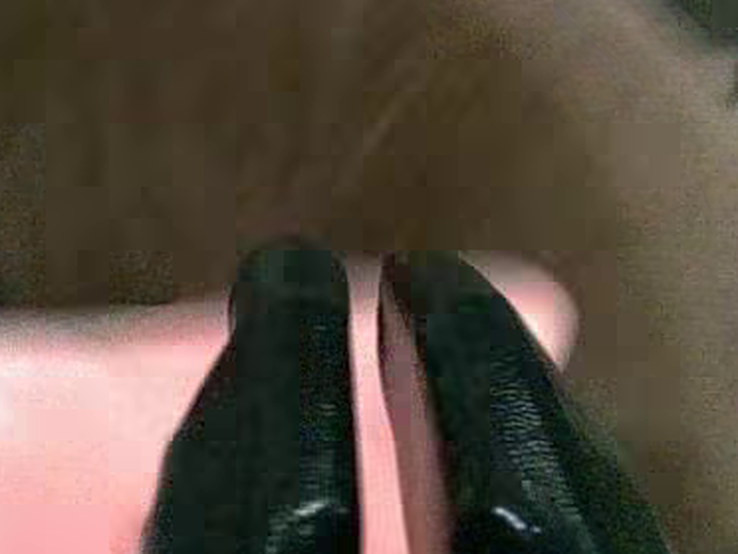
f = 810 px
the point at (x=215, y=151) distance to camera: 37 cm
depth reading for the point at (x=733, y=406): 27 cm
measured depth of the point at (x=617, y=36): 34 cm
farther object (the point at (x=709, y=493) | the point at (x=520, y=165)): The point at (x=520, y=165)
